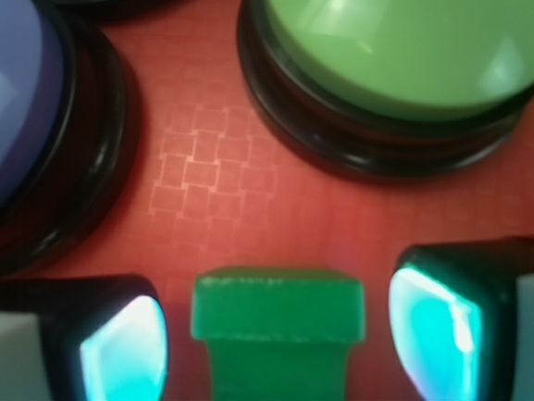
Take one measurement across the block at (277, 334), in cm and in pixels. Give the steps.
True size ≈ 2.9 cm
Edge pixels: (192, 334), (365, 334)
Size in the image = 365 - 192 = 173 px
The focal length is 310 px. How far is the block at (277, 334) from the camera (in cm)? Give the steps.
Distance from the camera = focal length · true size / size in the image = 310 · 2.9 / 173 = 5.2 cm
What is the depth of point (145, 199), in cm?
8.5
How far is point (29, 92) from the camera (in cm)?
5.8
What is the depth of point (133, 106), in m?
0.09
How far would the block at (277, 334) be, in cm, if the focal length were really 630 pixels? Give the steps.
Distance from the camera = focal length · true size / size in the image = 630 · 2.9 / 173 = 10.6 cm
